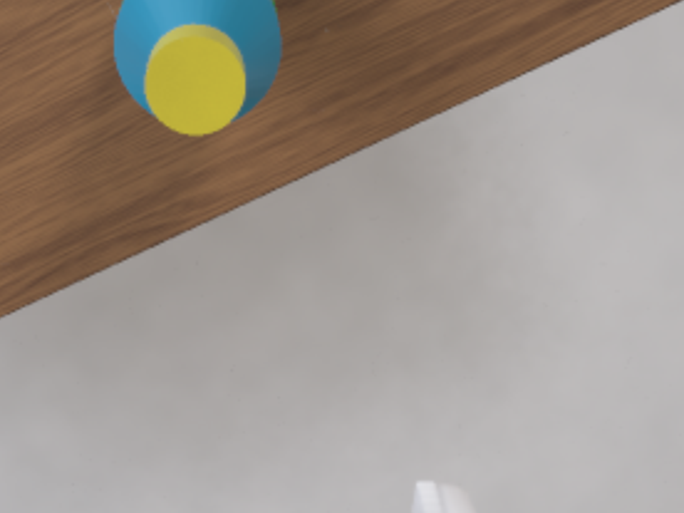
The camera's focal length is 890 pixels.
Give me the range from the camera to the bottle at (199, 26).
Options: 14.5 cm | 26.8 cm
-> 26.8 cm
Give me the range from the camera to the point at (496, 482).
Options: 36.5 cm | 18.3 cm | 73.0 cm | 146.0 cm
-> 146.0 cm
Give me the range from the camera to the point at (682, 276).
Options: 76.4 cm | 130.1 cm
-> 130.1 cm
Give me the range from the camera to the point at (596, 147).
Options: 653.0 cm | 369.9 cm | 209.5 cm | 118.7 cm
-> 118.7 cm
